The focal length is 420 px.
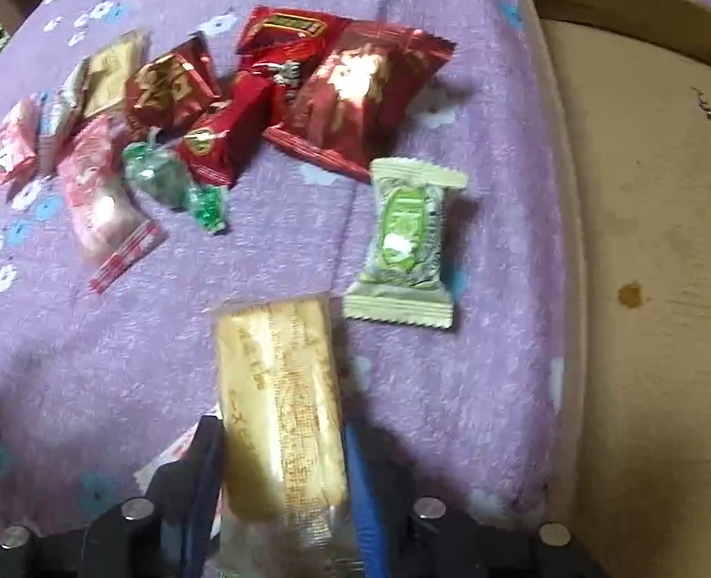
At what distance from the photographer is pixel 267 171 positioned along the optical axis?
0.556ft

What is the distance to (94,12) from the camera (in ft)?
0.860

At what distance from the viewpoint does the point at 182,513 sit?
69mm

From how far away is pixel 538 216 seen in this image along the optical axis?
5.62 inches

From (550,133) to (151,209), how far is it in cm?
17.6

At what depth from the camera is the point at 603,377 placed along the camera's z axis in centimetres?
12.1

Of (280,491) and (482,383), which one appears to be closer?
(280,491)

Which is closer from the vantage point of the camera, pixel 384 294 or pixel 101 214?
pixel 384 294

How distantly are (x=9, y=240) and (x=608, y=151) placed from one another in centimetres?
31.3

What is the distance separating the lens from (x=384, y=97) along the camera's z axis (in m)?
0.148

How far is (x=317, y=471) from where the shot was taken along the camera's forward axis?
0.347 feet

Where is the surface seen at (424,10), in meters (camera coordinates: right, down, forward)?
(0.043, -0.147, 0.187)

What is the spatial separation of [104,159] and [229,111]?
0.070m

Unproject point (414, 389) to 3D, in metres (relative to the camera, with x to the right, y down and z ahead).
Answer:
(0.019, 0.032, 0.132)

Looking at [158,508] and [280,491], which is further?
[280,491]

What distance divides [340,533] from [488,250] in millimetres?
103

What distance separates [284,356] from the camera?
0.397 ft

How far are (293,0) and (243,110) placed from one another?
0.110 metres

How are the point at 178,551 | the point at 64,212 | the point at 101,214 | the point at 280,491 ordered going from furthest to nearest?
the point at 64,212
the point at 101,214
the point at 280,491
the point at 178,551

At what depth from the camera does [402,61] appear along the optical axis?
0.475 ft

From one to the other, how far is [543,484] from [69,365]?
0.193m

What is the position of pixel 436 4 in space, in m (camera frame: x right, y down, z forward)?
(0.050, -0.152, 0.188)

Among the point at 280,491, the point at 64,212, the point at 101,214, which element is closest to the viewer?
the point at 280,491
